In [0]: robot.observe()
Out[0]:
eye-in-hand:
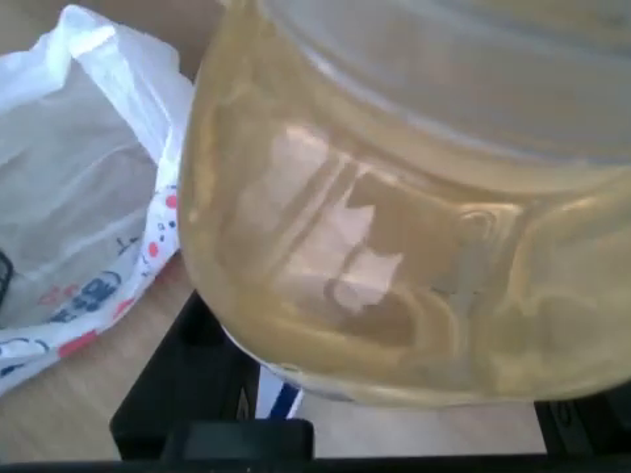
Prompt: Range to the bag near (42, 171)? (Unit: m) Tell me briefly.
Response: Estimated at 0.402m.

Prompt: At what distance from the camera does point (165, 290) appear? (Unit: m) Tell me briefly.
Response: About 0.377m.

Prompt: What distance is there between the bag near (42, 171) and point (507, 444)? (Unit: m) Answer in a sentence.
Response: I'd say 0.474m.

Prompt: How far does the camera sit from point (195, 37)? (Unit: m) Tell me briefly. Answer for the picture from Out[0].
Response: Close to 0.571m.

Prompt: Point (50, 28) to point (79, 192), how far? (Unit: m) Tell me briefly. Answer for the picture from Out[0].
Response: Somewhere around 0.272m.

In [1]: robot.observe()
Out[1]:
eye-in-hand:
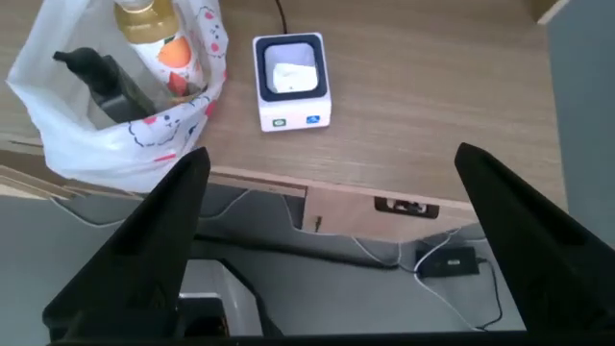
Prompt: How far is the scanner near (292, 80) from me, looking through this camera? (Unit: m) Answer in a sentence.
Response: The camera is 0.404m from the scanner near (292, 80).

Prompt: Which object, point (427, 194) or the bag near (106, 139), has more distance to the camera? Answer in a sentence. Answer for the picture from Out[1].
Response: My answer is point (427, 194).

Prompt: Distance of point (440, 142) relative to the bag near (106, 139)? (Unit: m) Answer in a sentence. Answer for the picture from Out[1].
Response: I get 0.422m.

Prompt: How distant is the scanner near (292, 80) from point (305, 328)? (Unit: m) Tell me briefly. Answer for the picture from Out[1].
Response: Approximately 0.883m.

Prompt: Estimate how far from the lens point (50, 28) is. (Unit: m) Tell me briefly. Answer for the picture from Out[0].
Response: Somewhere near 0.526m.

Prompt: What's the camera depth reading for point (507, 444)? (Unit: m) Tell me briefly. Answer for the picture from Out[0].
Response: Estimated at 0.353m.

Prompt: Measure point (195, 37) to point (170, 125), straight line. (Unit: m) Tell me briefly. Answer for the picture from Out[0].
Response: roughly 0.305m

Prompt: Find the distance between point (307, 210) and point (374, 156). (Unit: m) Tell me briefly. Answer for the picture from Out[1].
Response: Estimated: 0.275m.

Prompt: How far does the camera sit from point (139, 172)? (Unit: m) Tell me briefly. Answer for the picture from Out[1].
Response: Close to 0.382m.

